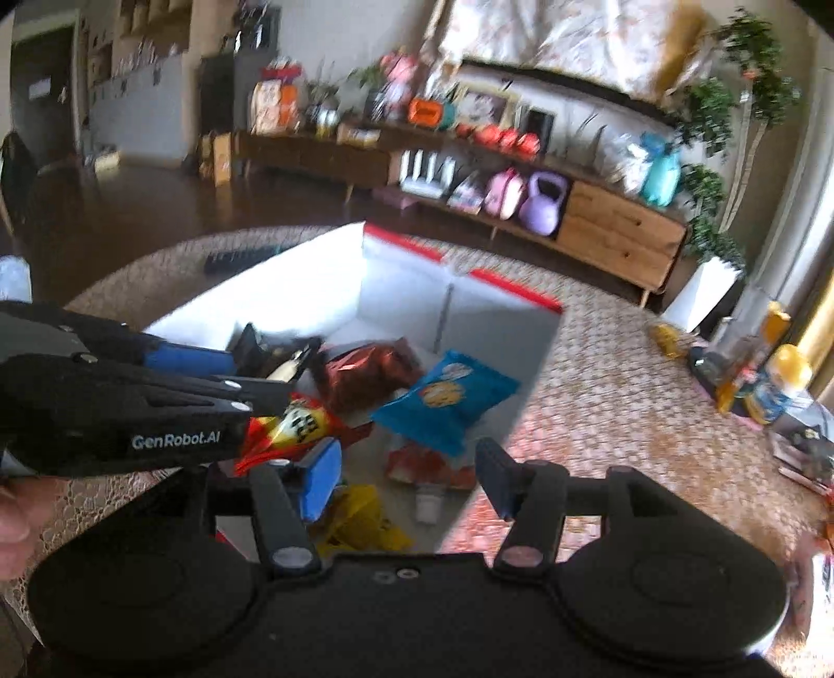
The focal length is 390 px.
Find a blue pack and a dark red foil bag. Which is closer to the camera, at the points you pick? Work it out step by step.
Blue pack: at (450, 399), depth ≈ 25.6 cm
Dark red foil bag: at (363, 377), depth ≈ 29.7 cm
Compare the depths: 25.6 < 29.7
Closer to the camera: blue pack
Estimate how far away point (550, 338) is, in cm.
30.5
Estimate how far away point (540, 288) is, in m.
0.530
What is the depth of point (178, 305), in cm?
40.0
